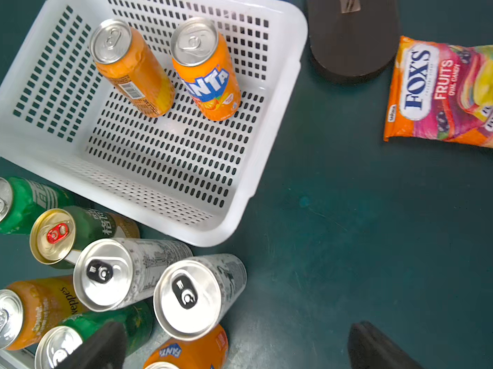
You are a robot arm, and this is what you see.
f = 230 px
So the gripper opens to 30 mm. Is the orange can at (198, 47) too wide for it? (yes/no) Yes
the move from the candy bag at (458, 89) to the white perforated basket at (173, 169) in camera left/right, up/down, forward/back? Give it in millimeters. Left 369 mm, down 83 mm, forward 75 mm
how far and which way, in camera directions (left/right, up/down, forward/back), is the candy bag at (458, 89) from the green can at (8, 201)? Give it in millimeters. Right 532 mm, up 130 mm, forward 23 mm
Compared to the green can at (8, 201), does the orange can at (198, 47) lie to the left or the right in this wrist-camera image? Right
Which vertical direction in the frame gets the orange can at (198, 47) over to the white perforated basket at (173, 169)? Down
